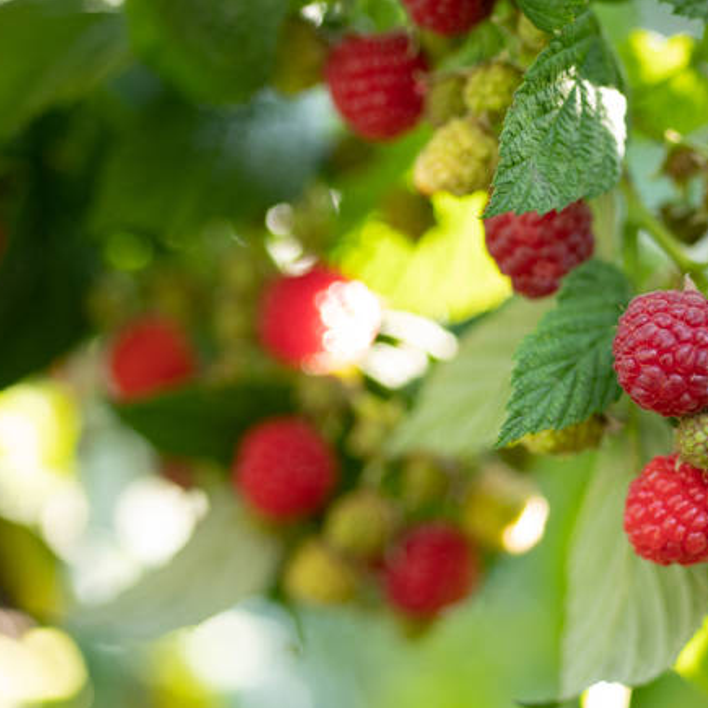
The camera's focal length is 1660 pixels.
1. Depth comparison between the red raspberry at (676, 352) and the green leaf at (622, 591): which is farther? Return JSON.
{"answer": "green leaf"}
